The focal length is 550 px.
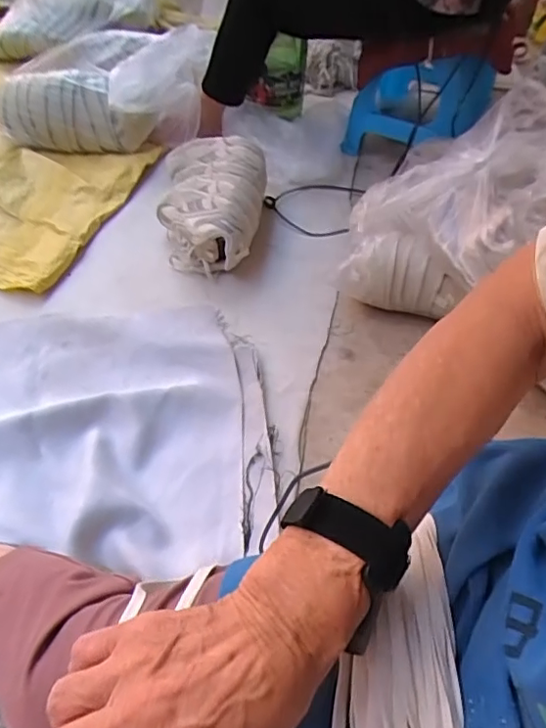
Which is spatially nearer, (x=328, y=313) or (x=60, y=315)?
(x=60, y=315)

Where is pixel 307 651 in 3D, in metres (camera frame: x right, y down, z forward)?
(0.016, 0.129, 0.246)

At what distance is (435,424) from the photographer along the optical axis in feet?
0.902

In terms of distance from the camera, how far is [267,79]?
4.536 ft

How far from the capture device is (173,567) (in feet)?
2.330

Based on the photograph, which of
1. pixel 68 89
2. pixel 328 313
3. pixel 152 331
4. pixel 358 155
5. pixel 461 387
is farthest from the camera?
pixel 358 155

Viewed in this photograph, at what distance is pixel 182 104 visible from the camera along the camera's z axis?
4.369ft

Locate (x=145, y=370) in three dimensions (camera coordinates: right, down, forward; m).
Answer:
(-0.215, 0.011, 0.926)

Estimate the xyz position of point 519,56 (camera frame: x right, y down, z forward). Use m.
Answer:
(0.830, -1.038, 1.857)

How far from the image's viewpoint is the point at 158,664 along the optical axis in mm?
236

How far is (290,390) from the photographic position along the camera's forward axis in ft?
2.996

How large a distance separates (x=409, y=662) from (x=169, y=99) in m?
1.327

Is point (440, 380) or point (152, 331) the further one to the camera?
point (152, 331)

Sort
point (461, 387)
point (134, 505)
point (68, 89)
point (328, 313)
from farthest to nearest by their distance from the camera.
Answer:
point (68, 89)
point (328, 313)
point (134, 505)
point (461, 387)

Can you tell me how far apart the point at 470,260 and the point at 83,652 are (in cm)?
74.0

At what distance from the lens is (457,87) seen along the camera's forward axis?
1186 mm

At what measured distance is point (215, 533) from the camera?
0.752 metres

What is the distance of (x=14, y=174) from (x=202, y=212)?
56.0cm

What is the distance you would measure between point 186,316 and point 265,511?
42.8 centimetres

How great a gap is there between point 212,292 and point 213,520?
1.557 ft

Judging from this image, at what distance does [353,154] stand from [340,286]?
0.606 m

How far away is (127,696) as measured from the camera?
8.95 inches

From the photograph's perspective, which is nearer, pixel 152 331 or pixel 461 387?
pixel 461 387
